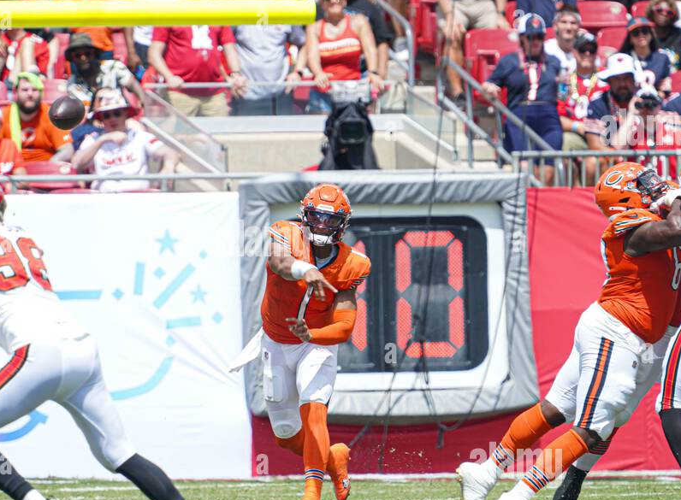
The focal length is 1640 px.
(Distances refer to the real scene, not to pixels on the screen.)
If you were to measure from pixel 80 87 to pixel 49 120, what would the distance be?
35 centimetres

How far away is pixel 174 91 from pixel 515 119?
2486mm

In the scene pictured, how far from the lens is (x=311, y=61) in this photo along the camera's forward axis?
1235 centimetres

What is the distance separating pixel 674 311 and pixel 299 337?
5.78 feet

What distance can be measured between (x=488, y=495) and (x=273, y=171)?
4.05 meters

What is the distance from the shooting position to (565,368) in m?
7.65

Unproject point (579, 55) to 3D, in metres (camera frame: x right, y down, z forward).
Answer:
(1.80, -1.47, 12.48)

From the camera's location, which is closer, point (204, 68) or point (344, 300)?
point (344, 300)

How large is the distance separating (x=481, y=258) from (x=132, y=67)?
3385 mm

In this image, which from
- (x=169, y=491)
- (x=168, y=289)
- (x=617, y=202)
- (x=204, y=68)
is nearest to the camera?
(x=169, y=491)

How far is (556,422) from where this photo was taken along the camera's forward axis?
24.8 feet

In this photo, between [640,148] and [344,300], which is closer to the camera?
[344,300]

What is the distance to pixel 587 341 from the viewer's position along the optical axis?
24.6 ft

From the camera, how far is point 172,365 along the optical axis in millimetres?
10510

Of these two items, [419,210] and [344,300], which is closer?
[344,300]

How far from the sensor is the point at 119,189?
11.0 m

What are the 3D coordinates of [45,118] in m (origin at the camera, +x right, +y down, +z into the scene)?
(-2.11, -0.95, 11.67)

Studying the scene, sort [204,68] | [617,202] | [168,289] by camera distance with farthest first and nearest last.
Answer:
[204,68], [168,289], [617,202]

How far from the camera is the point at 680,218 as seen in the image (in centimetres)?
748

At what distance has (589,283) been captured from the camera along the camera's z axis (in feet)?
36.1

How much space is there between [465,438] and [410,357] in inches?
25.5

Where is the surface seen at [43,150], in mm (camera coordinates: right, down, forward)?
(-2126, -711, 11641)

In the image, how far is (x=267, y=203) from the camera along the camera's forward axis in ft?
35.2
